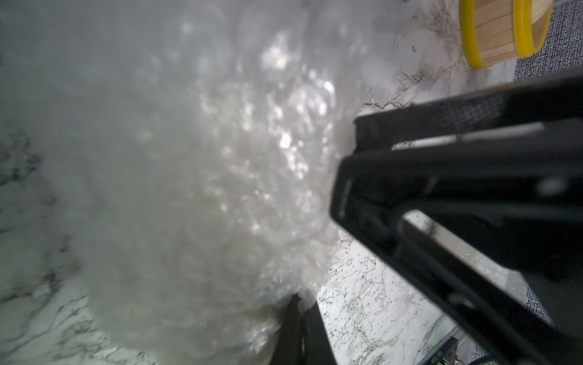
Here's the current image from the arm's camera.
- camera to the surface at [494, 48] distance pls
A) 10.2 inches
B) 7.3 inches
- A
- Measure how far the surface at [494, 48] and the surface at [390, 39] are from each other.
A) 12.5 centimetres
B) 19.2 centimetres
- B
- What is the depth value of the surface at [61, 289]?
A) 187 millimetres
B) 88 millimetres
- B
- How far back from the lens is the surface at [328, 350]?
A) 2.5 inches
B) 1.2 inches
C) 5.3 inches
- A
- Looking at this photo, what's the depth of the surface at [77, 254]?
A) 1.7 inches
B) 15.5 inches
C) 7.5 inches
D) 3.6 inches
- D
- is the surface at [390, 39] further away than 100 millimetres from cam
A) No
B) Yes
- B
